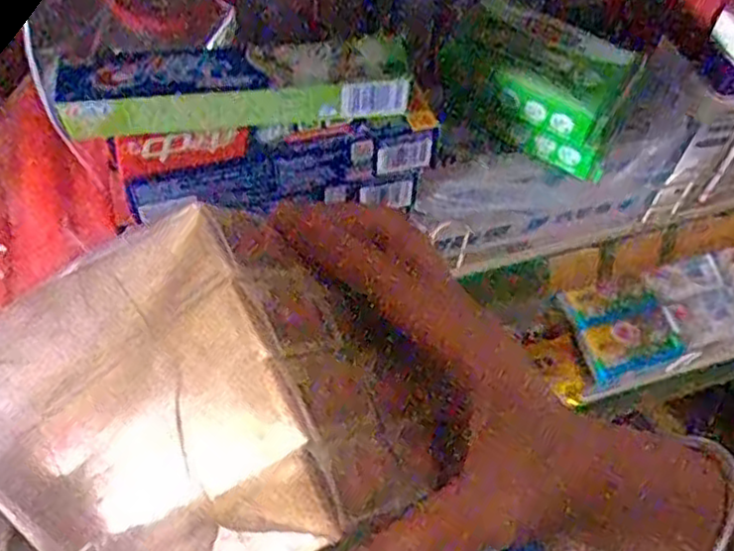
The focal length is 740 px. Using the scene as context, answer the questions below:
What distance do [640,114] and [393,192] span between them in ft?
0.652

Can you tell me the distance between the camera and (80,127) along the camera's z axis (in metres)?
0.424

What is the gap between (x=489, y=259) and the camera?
1.977 feet

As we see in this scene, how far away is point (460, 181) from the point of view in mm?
524

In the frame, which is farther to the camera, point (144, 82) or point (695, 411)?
point (695, 411)

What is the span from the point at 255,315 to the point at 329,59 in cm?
27.8

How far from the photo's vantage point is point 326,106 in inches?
17.49

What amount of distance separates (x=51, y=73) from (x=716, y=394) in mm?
1245

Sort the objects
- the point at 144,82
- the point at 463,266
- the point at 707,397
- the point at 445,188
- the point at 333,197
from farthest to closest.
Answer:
the point at 707,397 > the point at 463,266 > the point at 445,188 > the point at 333,197 > the point at 144,82

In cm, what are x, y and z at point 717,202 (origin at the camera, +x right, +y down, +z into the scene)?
(29.8, -6.2, 63.0)

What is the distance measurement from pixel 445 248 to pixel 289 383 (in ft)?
1.285

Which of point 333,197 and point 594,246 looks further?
point 594,246

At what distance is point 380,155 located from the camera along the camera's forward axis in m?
0.465

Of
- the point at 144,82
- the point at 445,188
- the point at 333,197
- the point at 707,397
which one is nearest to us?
the point at 144,82

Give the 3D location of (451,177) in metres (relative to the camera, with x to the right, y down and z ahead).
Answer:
(0.059, -0.068, 0.520)

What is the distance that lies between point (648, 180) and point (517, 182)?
0.406 ft

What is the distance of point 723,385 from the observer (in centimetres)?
131.1

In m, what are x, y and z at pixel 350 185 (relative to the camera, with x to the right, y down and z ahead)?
(-0.010, -0.057, 0.471)

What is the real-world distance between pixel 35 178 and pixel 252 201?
130 mm

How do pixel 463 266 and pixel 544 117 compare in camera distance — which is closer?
pixel 544 117

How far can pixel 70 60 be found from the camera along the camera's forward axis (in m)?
0.422

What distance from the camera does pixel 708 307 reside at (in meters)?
0.968

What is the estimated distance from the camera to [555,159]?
52.1cm
